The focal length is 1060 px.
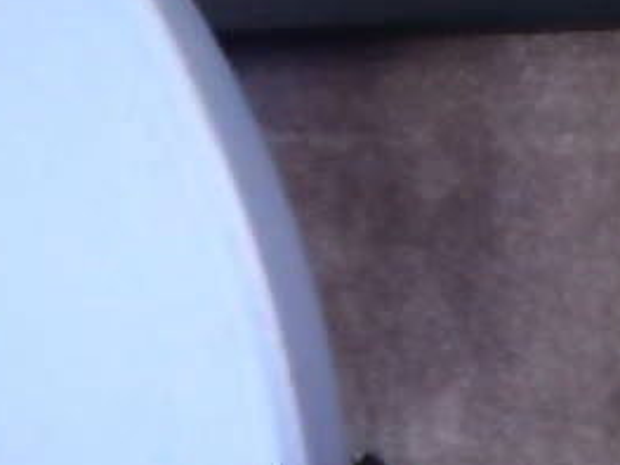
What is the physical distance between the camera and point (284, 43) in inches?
10.17

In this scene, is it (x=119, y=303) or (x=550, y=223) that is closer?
(x=119, y=303)

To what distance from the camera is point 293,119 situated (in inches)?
10.02

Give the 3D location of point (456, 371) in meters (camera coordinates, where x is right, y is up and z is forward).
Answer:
(0.031, -0.029, 0.223)

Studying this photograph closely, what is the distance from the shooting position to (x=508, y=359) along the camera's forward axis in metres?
0.218

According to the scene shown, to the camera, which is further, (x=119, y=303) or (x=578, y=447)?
(x=578, y=447)

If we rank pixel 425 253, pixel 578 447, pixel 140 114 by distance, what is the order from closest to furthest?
pixel 140 114, pixel 578 447, pixel 425 253

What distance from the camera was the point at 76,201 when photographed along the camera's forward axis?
5.76 inches

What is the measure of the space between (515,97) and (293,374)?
0.144 meters

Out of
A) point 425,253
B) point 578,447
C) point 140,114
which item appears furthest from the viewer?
point 425,253

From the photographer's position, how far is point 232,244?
3.67 inches

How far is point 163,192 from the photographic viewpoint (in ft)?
0.432

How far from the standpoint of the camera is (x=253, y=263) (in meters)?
0.093

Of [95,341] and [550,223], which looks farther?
[550,223]

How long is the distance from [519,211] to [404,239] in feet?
0.089

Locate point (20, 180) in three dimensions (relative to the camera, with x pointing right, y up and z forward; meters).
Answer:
(-0.042, 0.008, 0.156)

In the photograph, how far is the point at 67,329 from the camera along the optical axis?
0.155 meters

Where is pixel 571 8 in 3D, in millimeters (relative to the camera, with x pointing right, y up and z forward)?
(53, 45, 214)

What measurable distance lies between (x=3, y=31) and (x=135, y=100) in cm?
3.0

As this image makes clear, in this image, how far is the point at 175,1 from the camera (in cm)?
9.9

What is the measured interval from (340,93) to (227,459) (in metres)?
0.133

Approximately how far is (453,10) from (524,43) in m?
0.017
